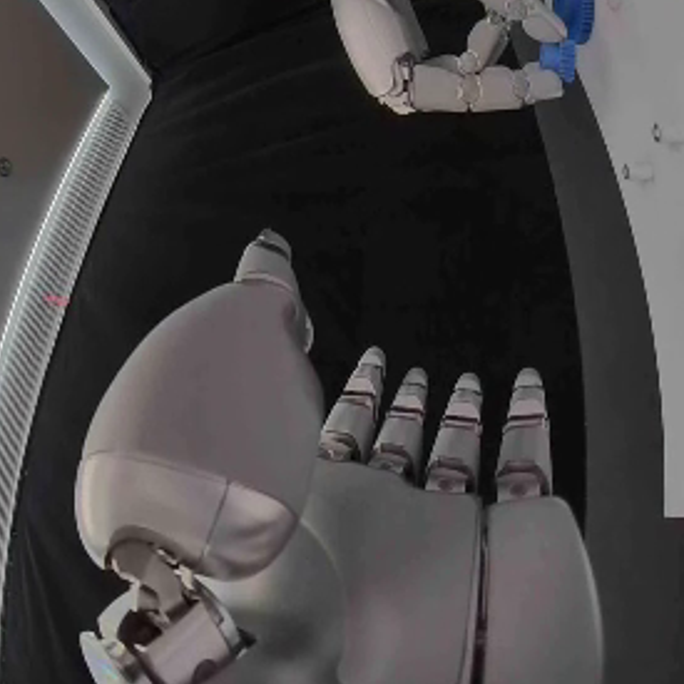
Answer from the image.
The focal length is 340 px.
How far back from the lens is pixel (570, 409) in inches? Number only.
=> 17.3
Depth of pixel (26, 172) from the viewer in inches? Number only.
=> 30.1
Of pixel (282, 6) and pixel (235, 232), which is a longer way from the camera?
=> pixel (282, 6)
What is the depth value of pixel (259, 220) in inches? Number only.
=> 28.5
